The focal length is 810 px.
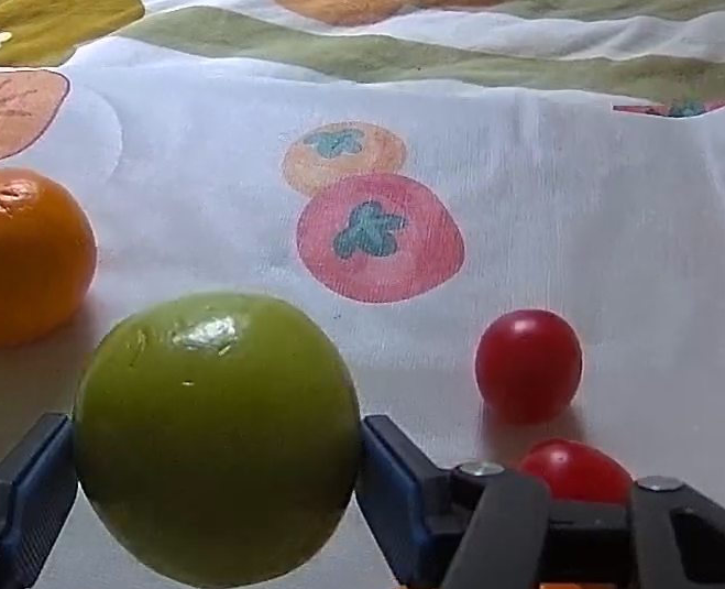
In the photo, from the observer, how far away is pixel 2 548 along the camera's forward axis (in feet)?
0.293

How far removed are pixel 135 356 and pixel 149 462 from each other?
17 mm

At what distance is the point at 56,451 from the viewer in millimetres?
118

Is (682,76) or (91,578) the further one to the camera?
(682,76)

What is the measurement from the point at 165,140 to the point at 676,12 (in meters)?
0.577

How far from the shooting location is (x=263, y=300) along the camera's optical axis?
5.25 inches

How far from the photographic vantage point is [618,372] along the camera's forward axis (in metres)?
0.246

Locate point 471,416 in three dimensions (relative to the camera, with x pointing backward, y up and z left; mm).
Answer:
(-235, -35, -32)

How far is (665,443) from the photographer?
228mm

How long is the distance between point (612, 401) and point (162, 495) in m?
0.161

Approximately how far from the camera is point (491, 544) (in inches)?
3.31

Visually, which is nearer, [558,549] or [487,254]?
[558,549]

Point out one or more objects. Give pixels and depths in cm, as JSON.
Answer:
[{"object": "orange", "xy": [2, 258], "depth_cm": 22.1}]

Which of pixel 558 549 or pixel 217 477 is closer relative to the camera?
pixel 558 549

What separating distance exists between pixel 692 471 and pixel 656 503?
0.482 feet

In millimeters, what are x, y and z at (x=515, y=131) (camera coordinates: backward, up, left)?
(-322, 64, -63)

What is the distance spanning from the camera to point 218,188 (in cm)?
29.8

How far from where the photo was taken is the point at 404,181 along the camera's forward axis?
0.303 meters
